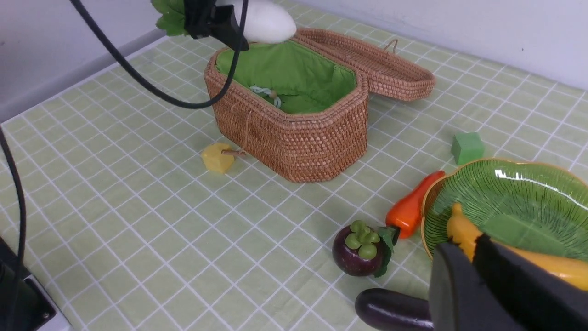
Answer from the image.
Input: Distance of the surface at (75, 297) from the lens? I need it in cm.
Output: 54.2 centimeters
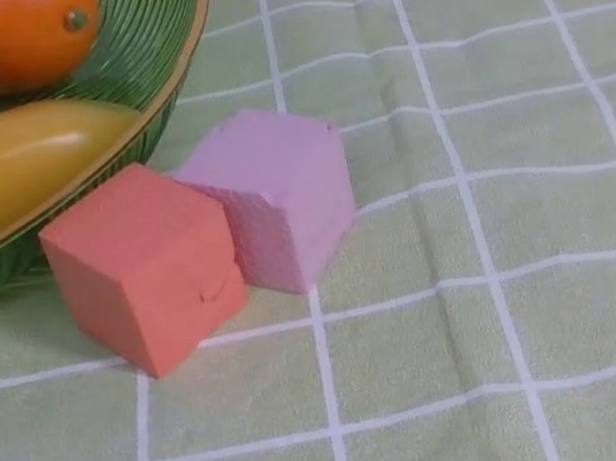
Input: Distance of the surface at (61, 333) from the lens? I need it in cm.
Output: 33.1 centimeters
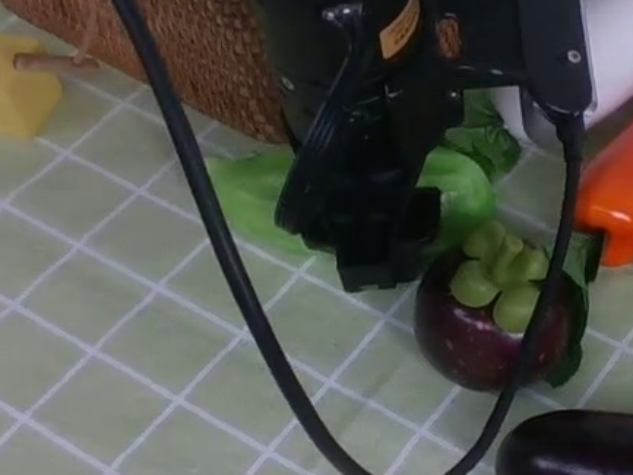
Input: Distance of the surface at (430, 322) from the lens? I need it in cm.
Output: 51.6 centimeters
